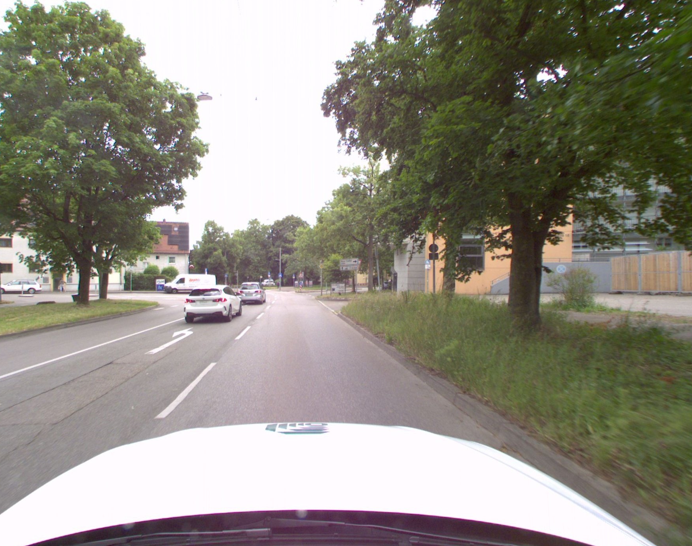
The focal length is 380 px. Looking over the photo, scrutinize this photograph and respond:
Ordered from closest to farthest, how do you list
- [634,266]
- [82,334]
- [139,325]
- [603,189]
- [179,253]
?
[603,189] → [82,334] → [139,325] → [634,266] → [179,253]

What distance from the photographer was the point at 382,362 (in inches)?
292

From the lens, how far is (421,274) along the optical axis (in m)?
35.8

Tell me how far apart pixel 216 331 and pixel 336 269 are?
2371 cm

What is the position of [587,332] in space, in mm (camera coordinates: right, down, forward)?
(4519, 1133, 8066)

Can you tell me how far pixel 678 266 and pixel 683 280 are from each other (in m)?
0.71

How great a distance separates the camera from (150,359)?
7511 millimetres

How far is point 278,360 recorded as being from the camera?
7422 millimetres

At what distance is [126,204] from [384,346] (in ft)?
60.0

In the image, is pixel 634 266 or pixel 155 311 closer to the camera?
pixel 155 311

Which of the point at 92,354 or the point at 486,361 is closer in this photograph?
the point at 486,361

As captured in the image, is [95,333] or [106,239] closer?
[95,333]

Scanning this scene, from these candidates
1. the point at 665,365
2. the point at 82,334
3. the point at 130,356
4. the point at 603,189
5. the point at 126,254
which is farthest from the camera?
the point at 126,254

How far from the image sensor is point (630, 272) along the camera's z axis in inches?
947

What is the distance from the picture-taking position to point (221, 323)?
556 inches

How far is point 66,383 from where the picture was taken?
18.2ft

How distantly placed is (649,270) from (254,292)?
73.3 ft

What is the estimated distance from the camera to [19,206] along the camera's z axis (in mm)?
17432

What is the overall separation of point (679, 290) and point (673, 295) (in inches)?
30.3

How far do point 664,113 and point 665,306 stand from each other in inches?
684

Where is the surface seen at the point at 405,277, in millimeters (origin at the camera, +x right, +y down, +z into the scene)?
(5201, 421, 37306)

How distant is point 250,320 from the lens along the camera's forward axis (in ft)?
50.5

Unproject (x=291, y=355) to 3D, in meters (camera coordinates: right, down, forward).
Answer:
(-1.22, 1.74, 8.01)
